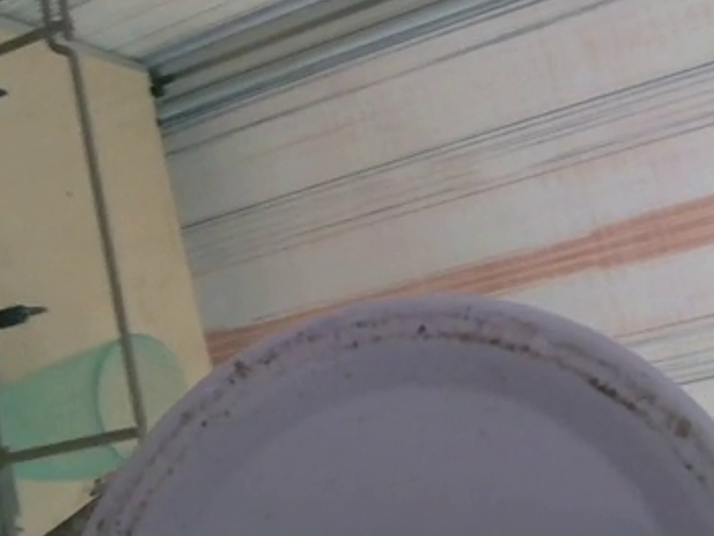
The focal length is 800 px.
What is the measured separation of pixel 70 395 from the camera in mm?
434

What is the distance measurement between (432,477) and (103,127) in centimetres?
62.1

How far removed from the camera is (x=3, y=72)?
0.564m

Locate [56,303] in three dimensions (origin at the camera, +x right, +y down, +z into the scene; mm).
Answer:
(-199, 23, 554)

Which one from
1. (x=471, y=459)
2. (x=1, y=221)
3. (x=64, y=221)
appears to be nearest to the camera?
(x=471, y=459)

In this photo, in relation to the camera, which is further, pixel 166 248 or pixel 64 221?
pixel 166 248

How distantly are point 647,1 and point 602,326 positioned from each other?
0.873 feet

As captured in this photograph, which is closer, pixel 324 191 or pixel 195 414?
pixel 195 414

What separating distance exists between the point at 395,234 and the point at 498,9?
212mm

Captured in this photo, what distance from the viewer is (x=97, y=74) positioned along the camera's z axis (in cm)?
65.5

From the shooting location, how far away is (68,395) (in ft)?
1.426

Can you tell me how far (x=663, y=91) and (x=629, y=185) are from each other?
8.0 cm

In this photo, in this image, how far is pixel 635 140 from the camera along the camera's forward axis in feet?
2.041

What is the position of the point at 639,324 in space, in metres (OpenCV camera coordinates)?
(0.228, 0.045, 0.626)

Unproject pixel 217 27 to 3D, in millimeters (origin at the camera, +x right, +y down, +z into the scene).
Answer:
(-121, -211, 704)

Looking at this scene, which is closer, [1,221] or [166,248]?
[1,221]

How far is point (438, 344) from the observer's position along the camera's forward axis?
0.077m

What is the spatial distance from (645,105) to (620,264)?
13.0cm

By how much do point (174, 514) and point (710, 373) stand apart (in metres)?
0.609

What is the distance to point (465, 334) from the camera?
3.00 inches

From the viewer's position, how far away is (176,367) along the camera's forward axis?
495mm

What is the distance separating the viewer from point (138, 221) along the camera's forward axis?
2.150 feet

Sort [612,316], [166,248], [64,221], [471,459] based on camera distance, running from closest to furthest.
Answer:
[471,459] < [64,221] < [612,316] < [166,248]
